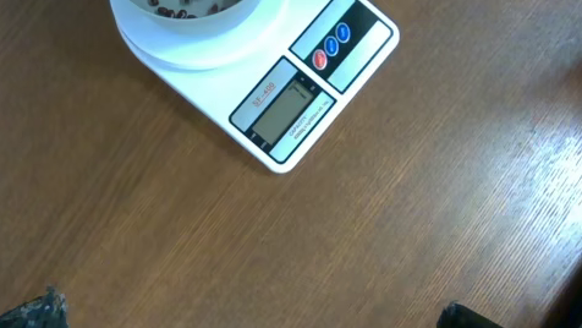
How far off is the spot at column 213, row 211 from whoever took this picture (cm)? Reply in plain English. Seen from the camera, the spot at column 213, row 211 lies at a depth of 31.3 centimetres.
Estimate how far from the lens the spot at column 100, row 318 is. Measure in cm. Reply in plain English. The camera is separated from the spot at column 100, row 318 by 29.4 centimetres.
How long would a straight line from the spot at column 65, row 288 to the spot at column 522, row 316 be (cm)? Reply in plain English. The spot at column 65, row 288 and the spot at column 522, row 316 sit about 35.3 centimetres from each other.
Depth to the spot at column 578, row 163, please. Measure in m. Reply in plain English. The camera is separated from the spot at column 578, row 163 by 0.328 metres.
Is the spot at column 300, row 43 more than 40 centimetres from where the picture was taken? no
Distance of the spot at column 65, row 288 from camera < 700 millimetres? yes
